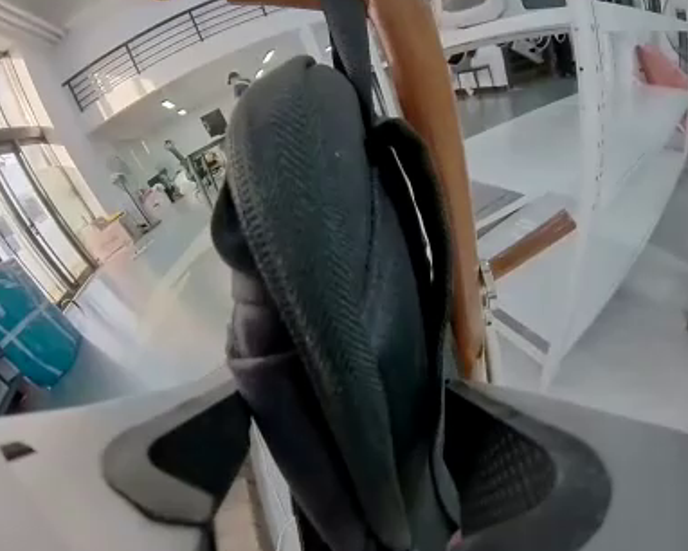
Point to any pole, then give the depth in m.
(395,17), 0.1 m
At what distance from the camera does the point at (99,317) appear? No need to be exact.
Somewhere near 2.2 m.
